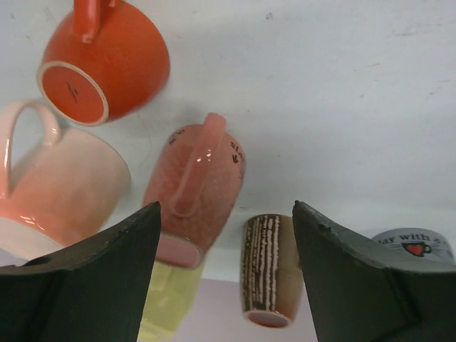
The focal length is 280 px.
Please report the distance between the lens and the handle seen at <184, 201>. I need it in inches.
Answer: Roughly 6.4 in from the viewpoint.
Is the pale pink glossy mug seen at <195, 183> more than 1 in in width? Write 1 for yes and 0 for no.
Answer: 1
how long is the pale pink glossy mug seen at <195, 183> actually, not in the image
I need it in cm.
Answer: I make the pale pink glossy mug seen at <195, 183> about 10.3 cm.
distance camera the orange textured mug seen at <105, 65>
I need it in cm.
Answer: Roughly 13.5 cm from the viewpoint.
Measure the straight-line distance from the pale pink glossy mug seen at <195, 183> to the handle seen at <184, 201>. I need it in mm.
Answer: ~12 mm
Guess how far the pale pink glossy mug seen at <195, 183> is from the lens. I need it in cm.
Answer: That's 16.4 cm.
